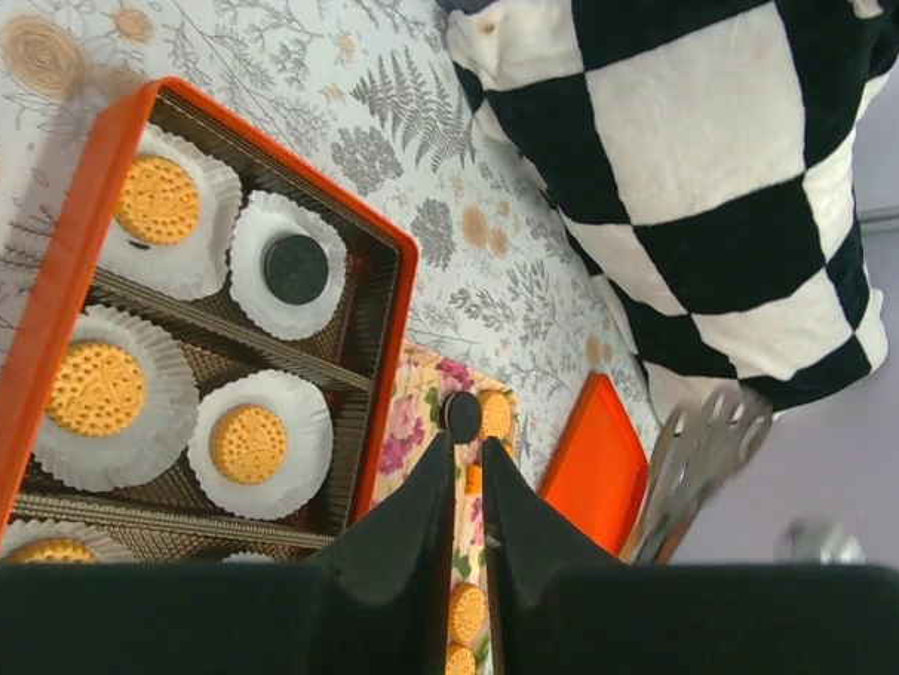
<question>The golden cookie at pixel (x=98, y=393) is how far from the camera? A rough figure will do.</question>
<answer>13 inches.</answer>
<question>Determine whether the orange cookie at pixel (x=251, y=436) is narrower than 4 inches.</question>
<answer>Yes.</answer>
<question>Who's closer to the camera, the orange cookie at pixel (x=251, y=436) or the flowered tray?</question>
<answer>The orange cookie.</answer>
